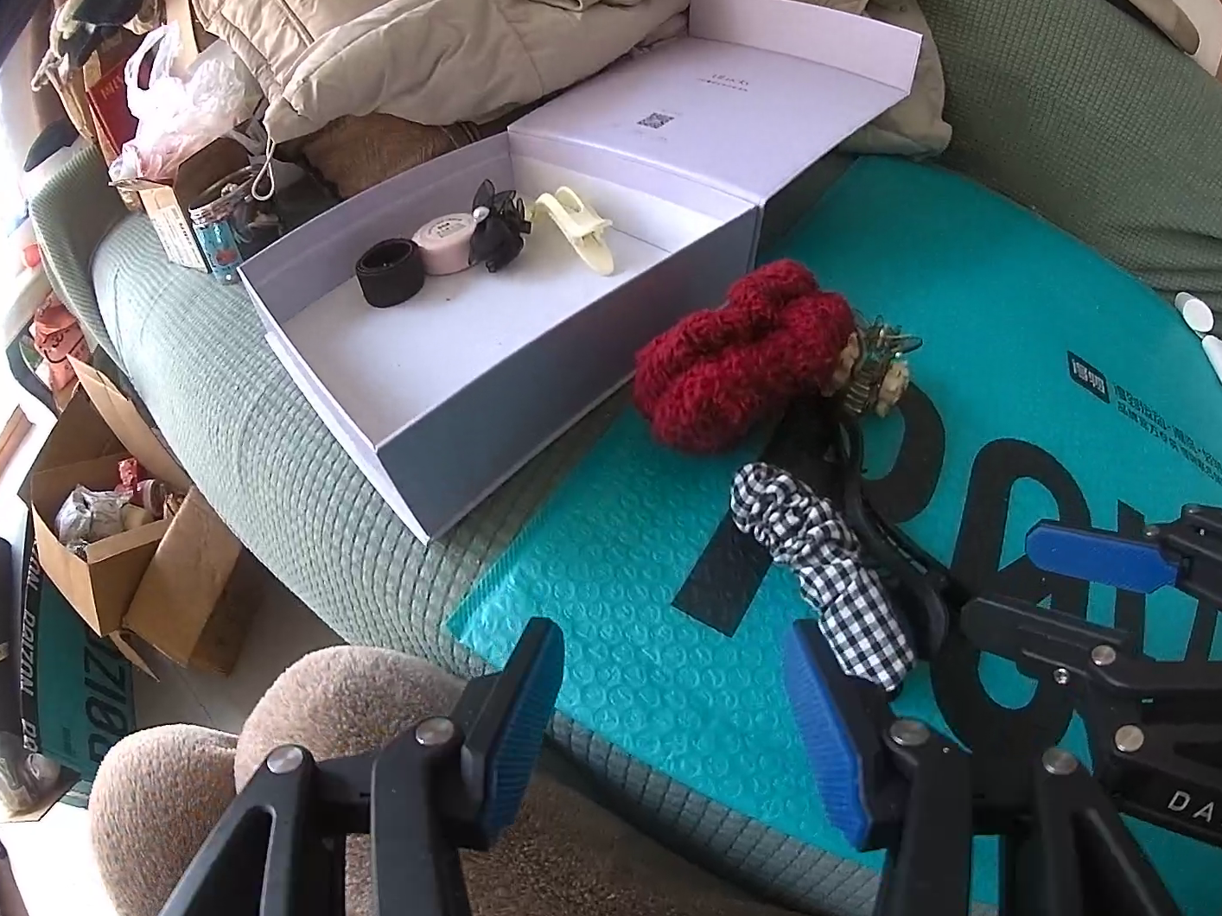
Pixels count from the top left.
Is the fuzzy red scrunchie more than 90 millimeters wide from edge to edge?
No.
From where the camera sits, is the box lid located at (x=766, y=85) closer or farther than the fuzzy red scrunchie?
Farther.
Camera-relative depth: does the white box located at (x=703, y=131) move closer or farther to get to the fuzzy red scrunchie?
Closer.
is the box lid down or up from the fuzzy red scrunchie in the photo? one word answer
Up.
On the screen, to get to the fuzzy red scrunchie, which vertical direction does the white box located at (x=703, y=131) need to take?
Down.
